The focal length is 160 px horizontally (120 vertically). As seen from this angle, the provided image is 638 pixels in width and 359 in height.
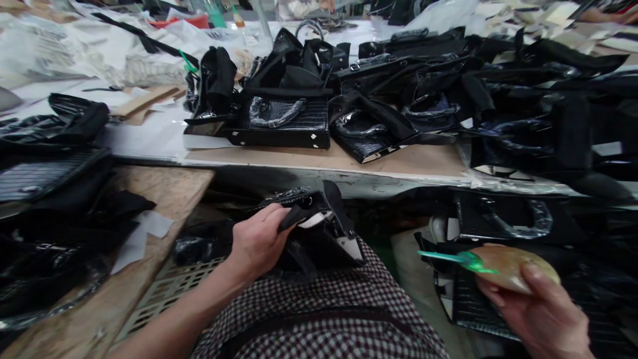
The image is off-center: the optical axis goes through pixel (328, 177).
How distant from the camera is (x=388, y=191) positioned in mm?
466

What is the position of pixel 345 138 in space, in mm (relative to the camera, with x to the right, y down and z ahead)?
(45, -134, 404)

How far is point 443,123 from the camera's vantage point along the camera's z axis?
414mm

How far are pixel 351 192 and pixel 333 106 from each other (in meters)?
0.325

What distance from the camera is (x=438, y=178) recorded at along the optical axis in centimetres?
36.2

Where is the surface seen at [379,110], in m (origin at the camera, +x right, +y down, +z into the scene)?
(0.119, -0.205, 0.360)

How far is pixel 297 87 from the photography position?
14.67 inches

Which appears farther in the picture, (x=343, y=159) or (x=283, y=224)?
(x=343, y=159)

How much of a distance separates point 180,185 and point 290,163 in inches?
11.47

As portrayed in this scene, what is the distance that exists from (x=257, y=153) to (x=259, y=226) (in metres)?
0.302

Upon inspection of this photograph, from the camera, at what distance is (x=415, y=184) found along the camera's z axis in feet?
1.267

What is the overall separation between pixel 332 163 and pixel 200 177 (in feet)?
1.153

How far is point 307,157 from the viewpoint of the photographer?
398 mm

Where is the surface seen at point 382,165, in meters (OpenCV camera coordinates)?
(0.131, -0.037, 0.375)

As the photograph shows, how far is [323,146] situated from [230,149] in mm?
262

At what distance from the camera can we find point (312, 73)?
1.109 ft

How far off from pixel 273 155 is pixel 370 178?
262 mm

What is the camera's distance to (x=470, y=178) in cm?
35.7

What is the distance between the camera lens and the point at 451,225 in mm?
413
